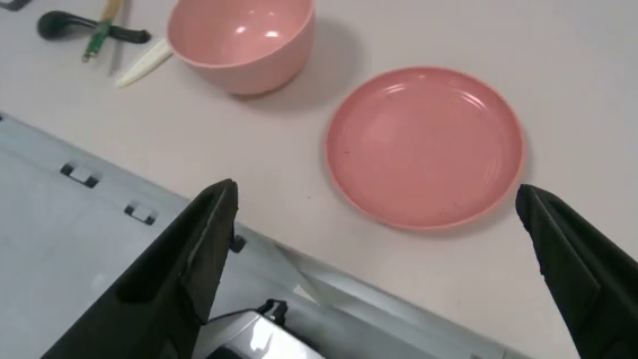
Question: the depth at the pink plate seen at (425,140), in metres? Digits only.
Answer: 0.364

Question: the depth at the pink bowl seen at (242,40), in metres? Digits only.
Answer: 0.426

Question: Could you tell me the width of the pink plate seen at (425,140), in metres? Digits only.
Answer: 0.179

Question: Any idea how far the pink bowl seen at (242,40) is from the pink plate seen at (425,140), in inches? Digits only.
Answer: 9.6

